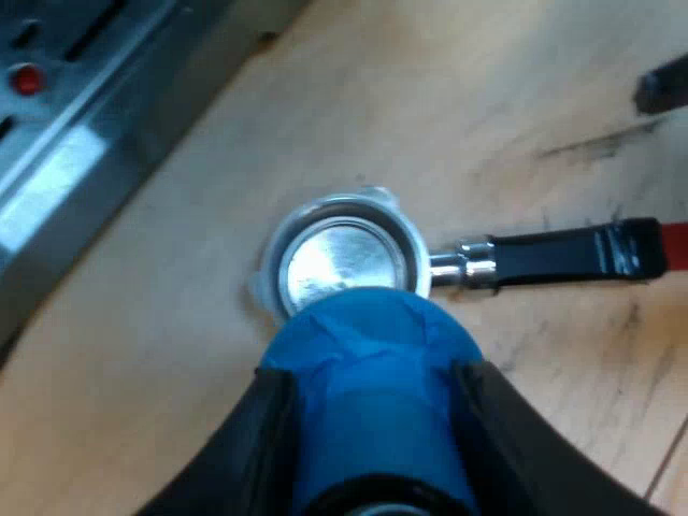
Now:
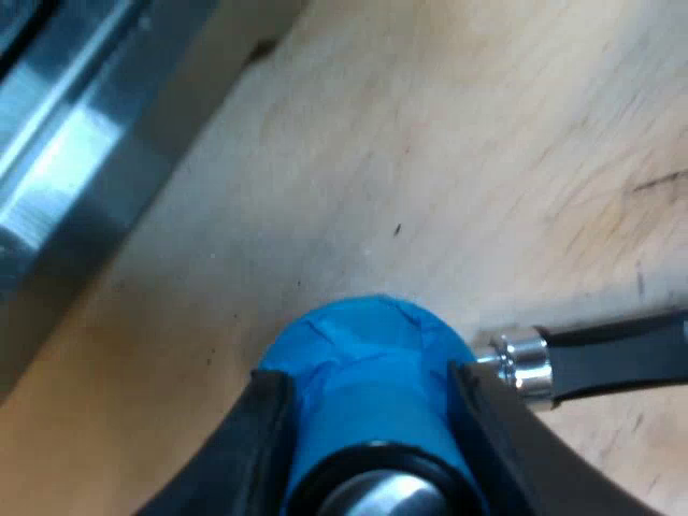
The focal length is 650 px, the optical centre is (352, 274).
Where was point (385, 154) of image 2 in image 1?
[354, 122]
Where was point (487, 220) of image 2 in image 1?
[429, 173]
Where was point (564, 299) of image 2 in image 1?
[487, 233]
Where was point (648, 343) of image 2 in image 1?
[540, 253]
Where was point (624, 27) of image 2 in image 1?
[536, 39]
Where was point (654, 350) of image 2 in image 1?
[544, 259]
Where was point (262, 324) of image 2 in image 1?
[258, 239]
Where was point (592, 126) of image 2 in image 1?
[511, 109]
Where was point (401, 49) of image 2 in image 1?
[368, 49]
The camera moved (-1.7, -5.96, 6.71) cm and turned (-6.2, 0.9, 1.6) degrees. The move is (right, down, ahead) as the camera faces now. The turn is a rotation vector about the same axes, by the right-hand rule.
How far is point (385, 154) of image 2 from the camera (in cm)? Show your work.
Match in image 1: (354, 122)
Lens distortion: small
Without the rotation = (354, 122) rotated by (6.2, -0.9, -1.6) degrees = (338, 46)
Disparity in y = 46 − 154 = -108 px
Pixels from centre = 46 − 274 = -228 px
Depth = (focal length × move down − pixels from centre × move ahead) / disparity = (650 × (-5.96) − (-228) × 6.71) / (-108) = (-3874 − (-1529.88)) / (-108) = -2344.12 / (-108) = 21.7 cm
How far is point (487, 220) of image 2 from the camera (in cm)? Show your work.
Match in image 1: (429, 173)
Lens distortion: small
Without the rotation = (429, 173) rotated by (6.2, -0.9, -1.6) degrees = (416, 98)
Disparity in y = 98 − 220 = -122 px
Pixels from centre = 98 − 274 = -176 px
Depth = (focal length × move down − pixels from centre × move ahead) / disparity = (650 × (-5.96) − (-176) × 6.71) / (-122) = (-3874 − (-1180.96)) / (-122) = -2693.04 / (-122) = 22.1 cm
